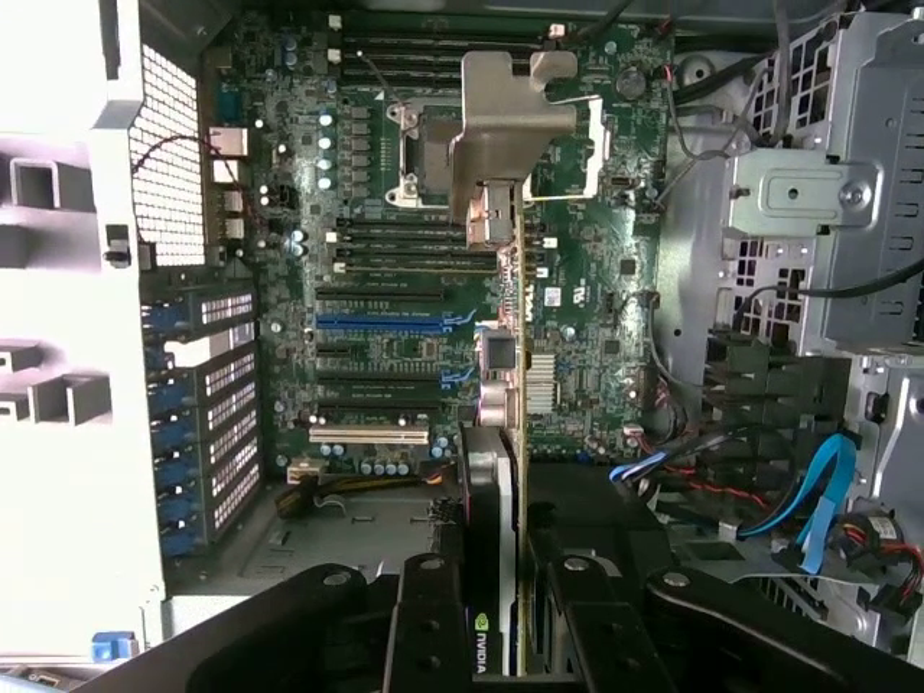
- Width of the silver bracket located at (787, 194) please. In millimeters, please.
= 48
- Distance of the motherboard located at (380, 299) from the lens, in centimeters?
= 40.1
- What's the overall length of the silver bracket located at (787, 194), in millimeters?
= 88
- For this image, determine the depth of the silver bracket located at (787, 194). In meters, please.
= 0.323
